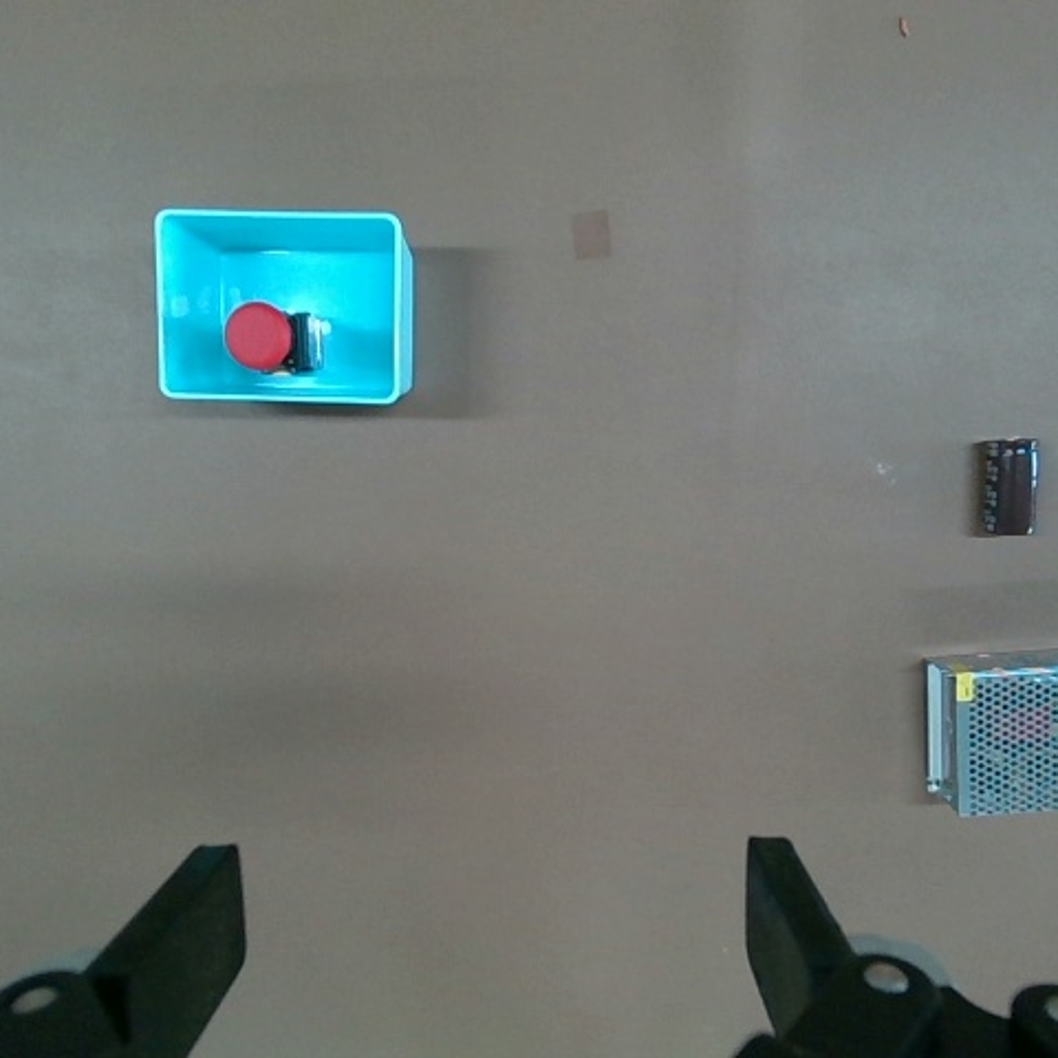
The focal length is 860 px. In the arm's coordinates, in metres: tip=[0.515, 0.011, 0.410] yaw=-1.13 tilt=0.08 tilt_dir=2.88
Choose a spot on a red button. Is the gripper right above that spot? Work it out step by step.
Red button: pixel (261, 329)
Spot straight below the gripper: (568, 540)
Gap right in the image ≈ -0.172 m
Gap up in the image ≈ 0.137 m
Image right, in the arm's axes = (cos(yaw), sin(yaw)) = (cos(-1.13), sin(-1.13)) = (0.427, -0.904)
Image up, in the arm's axes = (-sin(yaw), cos(yaw)) = (0.904, 0.427)
Move = gap right × image right + gap up × image up = -0.172 × (0.427, -0.904) + 0.137 × (0.904, 0.427) = (0.050, 0.214) m
Target = tip + move = (0.515, 0.011) + (0.050, 0.214) = (0.565, 0.225) m
Length of the move = √(0.050² + 0.214²) = 0.220 m
Lined up (within 0.02 m)? 0.220 ≥ 0.02, so no
